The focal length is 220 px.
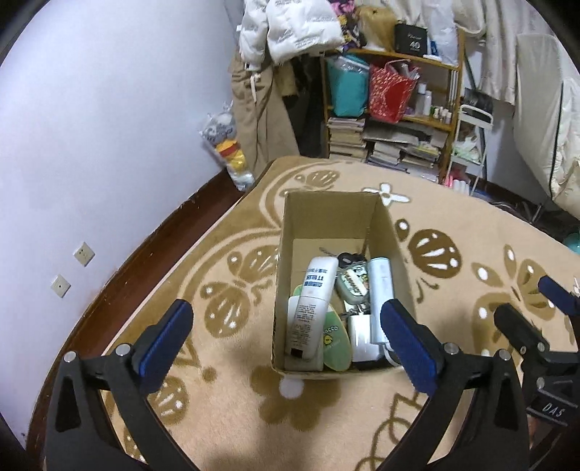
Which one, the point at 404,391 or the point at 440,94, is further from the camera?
the point at 440,94

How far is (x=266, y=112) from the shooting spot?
100.8cm

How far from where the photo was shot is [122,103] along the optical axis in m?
0.639

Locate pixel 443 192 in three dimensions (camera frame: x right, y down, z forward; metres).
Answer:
(0.398, -0.114, 0.463)

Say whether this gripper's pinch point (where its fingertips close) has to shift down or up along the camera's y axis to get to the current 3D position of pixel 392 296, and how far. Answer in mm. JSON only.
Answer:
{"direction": "down", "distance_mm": 37}

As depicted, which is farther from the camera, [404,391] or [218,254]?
[218,254]

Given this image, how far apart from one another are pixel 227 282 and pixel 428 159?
1.148 metres

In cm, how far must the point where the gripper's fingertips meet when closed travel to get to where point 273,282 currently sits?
23.5

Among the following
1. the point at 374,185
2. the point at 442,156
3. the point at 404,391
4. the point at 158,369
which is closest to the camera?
the point at 158,369

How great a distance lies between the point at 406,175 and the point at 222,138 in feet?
3.020

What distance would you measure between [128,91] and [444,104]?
158.3 centimetres

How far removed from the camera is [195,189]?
3.967 feet

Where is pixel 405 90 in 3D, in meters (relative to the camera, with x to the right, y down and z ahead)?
(0.509, -0.632, 0.708)

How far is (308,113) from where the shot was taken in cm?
112.8

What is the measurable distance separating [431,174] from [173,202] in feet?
4.695

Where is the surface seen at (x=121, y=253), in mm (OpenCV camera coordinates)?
(-823, 84, 896)

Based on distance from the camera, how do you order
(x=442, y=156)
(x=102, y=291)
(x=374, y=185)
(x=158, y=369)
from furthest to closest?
(x=442, y=156) → (x=102, y=291) → (x=374, y=185) → (x=158, y=369)

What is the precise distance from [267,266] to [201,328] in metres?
0.156

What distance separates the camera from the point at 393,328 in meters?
0.089

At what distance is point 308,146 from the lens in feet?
4.039

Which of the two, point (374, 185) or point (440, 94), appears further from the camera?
point (440, 94)

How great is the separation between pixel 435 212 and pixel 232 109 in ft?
3.803

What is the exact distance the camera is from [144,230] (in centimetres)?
98.7

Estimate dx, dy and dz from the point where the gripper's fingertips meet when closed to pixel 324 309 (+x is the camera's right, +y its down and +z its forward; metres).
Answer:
(0.047, 0.057, 0.138)

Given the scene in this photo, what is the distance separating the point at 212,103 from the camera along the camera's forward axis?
41.23 inches

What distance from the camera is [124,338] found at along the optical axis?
305 mm

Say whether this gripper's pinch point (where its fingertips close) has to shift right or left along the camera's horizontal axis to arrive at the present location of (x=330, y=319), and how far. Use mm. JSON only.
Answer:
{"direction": "right", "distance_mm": 57}
